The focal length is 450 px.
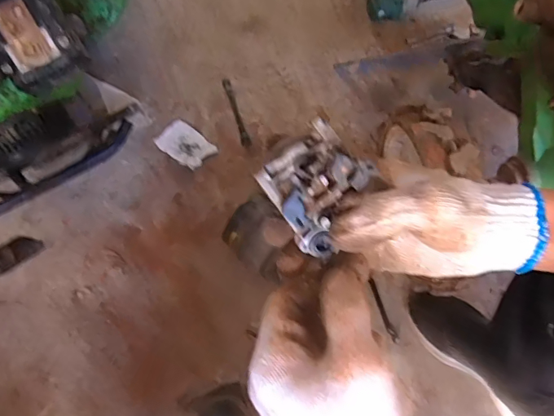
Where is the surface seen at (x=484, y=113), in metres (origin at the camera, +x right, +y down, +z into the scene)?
(0.453, -0.206, 0.975)

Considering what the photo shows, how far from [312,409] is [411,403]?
57.9 centimetres

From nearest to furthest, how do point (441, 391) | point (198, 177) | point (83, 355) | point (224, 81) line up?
point (441, 391)
point (83, 355)
point (198, 177)
point (224, 81)

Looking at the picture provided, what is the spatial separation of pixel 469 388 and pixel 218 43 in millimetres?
970

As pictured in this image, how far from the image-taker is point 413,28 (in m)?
1.170

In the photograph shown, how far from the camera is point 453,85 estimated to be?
3.173ft

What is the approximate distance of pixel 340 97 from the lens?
1086 millimetres

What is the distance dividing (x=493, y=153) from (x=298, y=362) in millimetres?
886

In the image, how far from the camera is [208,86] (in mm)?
1103

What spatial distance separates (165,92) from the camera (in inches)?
43.21

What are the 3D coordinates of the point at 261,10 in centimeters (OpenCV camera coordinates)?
(-4.3, -54.3, 124.2)

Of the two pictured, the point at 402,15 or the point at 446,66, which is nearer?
the point at 446,66

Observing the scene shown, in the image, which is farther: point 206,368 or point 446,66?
point 446,66

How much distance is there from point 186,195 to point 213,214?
0.079 metres

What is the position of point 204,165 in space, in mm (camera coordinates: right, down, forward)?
(-161, -95, 1005)

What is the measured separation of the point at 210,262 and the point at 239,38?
24.69 inches

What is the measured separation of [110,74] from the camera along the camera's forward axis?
3.715 ft

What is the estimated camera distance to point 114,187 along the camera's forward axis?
995 mm

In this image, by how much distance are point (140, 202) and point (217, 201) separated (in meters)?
0.168

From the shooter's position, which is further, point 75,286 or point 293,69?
point 293,69

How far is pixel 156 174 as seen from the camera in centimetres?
100.6

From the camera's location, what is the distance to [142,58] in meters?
1.169

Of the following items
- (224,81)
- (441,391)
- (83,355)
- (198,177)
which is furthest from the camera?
(224,81)
